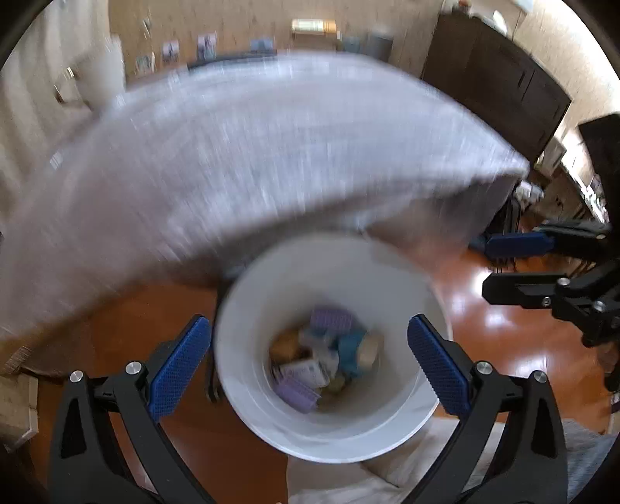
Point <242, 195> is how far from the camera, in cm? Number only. 13.3
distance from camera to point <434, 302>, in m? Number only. 0.275
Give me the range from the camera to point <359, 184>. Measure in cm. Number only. 14.8
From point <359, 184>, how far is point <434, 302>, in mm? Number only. 211
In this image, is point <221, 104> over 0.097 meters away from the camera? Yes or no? yes
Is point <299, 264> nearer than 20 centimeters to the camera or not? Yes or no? no
